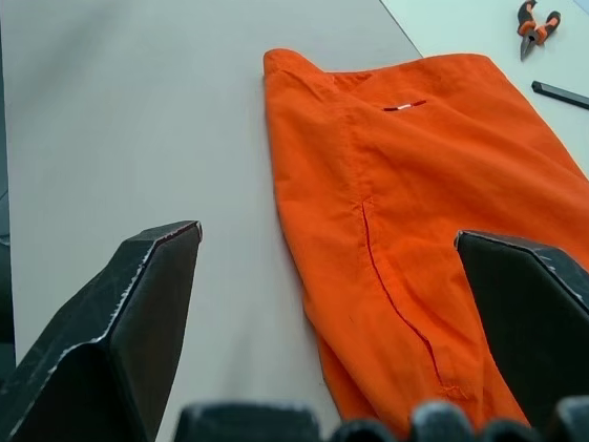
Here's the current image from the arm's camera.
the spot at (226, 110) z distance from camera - 31 cm.
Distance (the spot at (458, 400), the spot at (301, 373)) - 8 cm.
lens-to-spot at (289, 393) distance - 21 cm.
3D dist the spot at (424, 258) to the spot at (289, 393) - 10 cm.
